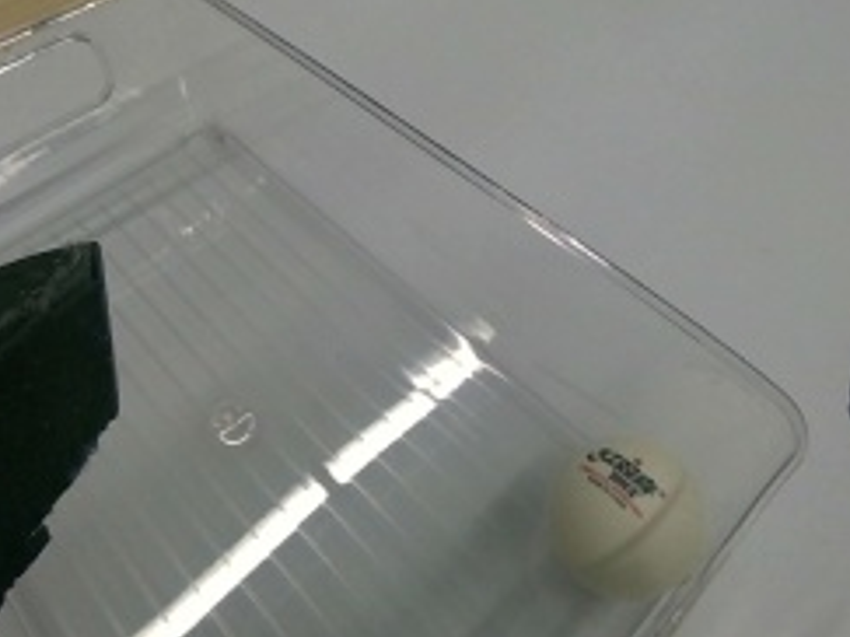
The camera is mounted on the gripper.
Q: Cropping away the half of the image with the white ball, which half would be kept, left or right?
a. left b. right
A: a
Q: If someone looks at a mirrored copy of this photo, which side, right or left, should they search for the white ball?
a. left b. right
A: a
